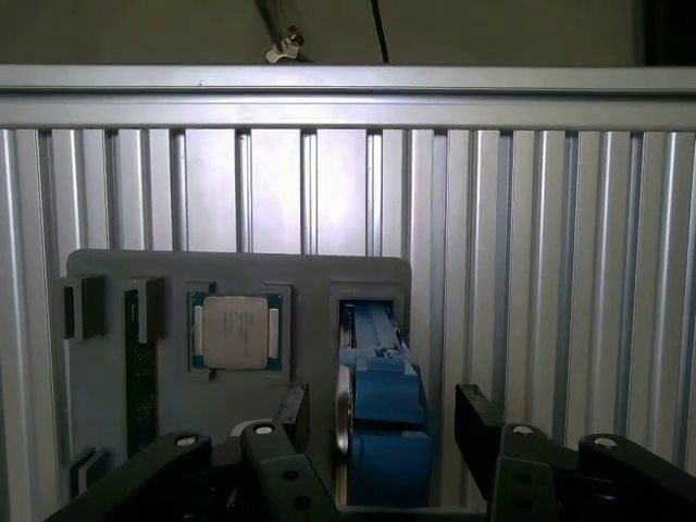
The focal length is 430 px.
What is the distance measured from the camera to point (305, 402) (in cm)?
13.6

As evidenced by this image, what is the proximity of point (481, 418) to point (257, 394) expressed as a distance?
0.171 meters

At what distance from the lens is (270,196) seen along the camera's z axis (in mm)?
258

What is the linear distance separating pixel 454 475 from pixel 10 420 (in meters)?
0.285

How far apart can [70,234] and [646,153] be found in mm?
354

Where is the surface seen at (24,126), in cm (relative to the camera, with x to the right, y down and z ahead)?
(-19.4, -8.4, 25.4)

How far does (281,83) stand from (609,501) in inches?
9.58

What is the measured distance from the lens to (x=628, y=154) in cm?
25.9

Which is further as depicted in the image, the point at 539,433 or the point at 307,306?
the point at 307,306

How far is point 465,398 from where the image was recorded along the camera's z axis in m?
0.134

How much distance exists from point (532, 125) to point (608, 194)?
63 mm

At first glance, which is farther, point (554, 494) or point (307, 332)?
point (307, 332)

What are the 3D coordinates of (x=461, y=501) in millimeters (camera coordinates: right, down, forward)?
(73, 153, 277)

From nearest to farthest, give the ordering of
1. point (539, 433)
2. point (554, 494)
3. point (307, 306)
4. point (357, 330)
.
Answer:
point (554, 494)
point (539, 433)
point (357, 330)
point (307, 306)

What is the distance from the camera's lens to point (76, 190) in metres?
0.257

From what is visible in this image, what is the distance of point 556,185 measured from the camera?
10.24 inches

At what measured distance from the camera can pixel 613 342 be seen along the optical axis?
26.9 cm

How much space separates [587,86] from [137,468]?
0.289 metres

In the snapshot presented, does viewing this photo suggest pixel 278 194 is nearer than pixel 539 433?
No

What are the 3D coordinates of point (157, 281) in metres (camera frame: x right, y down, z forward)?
(-0.109, 0.008, 0.244)

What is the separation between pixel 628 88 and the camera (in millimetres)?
253

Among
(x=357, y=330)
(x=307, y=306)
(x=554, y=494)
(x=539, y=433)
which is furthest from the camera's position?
(x=307, y=306)

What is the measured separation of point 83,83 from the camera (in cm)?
24.9
